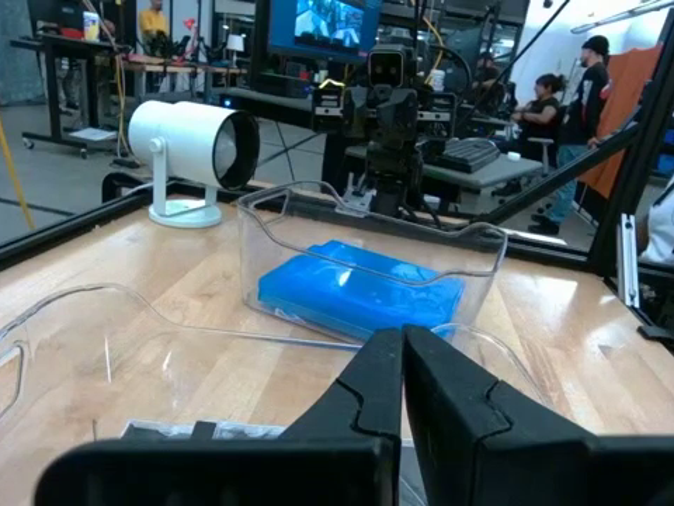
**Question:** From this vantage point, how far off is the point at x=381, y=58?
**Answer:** Approximately 572 millimeters.

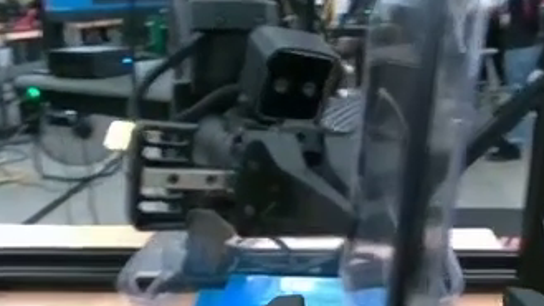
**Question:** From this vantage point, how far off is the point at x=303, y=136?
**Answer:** Approximately 320 millimeters.

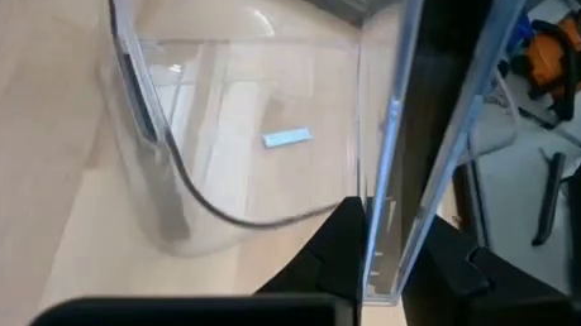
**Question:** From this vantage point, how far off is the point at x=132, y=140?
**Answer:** Approximately 252 millimeters.

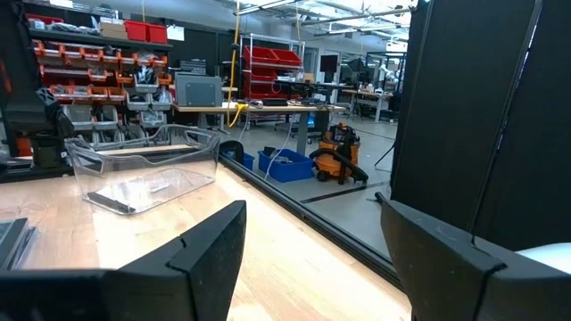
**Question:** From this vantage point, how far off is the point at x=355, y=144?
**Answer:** Approximately 2815 millimeters.

